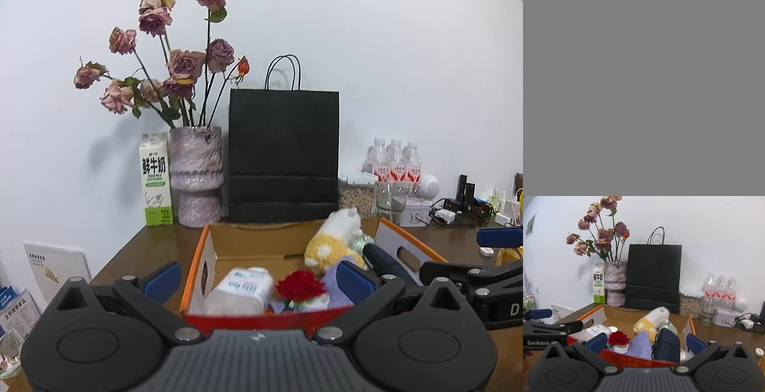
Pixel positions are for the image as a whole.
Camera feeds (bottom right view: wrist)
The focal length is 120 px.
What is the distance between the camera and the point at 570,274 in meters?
0.856

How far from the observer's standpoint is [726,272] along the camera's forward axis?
524 mm

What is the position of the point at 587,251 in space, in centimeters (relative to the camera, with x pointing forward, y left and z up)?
(55.6, 29.2, 22.6)

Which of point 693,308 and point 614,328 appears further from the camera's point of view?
point 693,308

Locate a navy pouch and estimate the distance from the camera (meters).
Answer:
(668, 346), 0.254 meters

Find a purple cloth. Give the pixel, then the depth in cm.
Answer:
(640, 344), 28.4 cm

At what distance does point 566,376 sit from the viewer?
39 millimetres

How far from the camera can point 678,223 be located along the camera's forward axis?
54.7 centimetres

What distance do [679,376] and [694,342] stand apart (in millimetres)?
71

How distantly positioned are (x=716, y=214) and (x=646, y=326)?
0.664 meters

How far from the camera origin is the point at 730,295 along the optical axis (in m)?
0.496

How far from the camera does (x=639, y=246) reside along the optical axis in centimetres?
54.0

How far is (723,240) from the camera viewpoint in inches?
19.27

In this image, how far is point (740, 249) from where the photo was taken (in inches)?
18.31

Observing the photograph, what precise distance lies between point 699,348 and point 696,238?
59.7 centimetres

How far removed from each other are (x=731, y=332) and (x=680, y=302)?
278mm

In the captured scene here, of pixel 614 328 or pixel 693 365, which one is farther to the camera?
pixel 614 328

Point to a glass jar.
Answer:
[709, 313]

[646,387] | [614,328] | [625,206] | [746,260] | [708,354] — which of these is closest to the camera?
[646,387]

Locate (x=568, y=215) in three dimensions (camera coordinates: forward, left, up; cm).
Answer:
(74.4, 65.5, 70.7)
